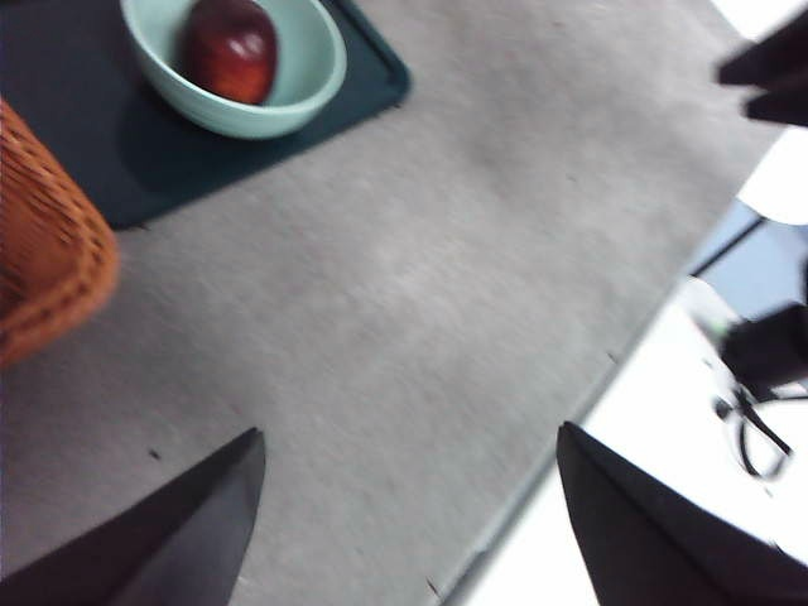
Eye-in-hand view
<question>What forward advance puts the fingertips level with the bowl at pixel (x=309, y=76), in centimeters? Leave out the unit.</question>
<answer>29.1</answer>
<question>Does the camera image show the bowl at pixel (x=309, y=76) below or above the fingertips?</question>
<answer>above</answer>
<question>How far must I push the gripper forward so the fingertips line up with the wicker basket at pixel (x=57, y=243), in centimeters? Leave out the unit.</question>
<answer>13.4</answer>
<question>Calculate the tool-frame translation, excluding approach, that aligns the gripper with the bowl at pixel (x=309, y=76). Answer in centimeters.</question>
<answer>left: 6.7 / up: 7.9</answer>
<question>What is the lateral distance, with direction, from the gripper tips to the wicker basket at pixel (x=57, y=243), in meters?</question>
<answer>left: 0.153</answer>
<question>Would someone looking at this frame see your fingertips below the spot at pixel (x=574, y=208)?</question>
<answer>yes</answer>
